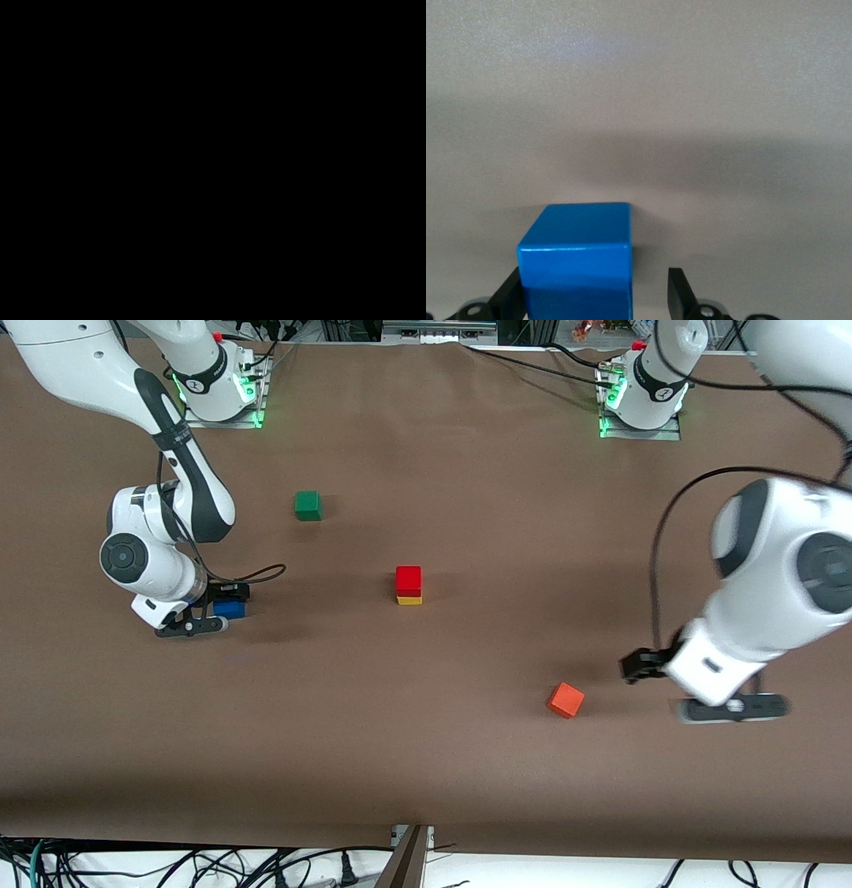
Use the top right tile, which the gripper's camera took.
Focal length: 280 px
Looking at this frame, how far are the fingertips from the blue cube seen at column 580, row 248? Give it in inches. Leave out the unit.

2

